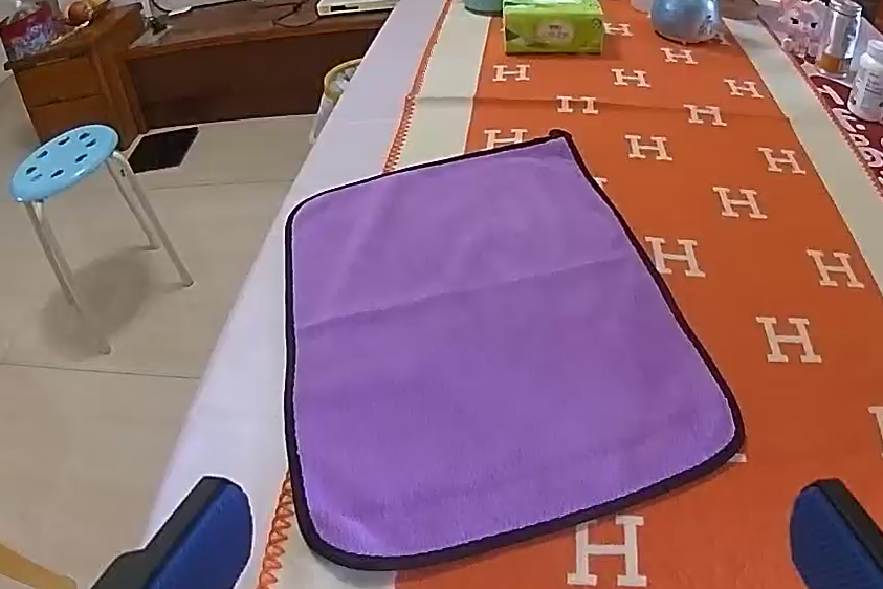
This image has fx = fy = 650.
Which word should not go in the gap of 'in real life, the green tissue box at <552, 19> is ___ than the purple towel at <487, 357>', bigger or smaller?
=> Bigger
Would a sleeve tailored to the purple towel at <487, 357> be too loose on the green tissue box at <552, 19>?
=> Yes
